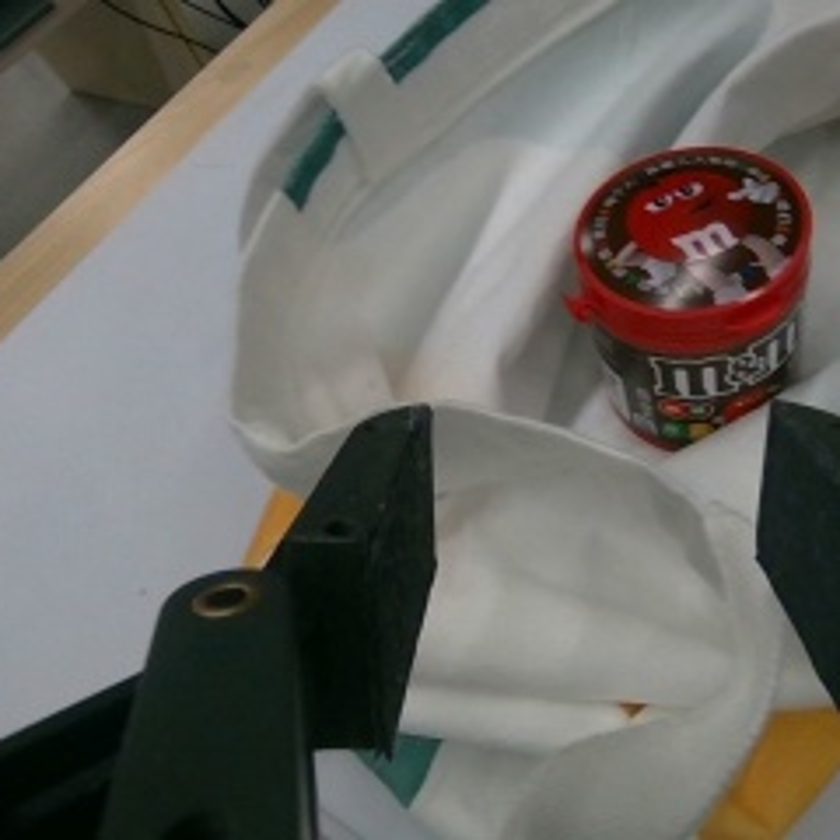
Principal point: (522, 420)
Using the camera axes x right, y up, z backward, what are the x, y, z coordinates of the red lid in metres?
=> (0.046, 0.052, -0.202)
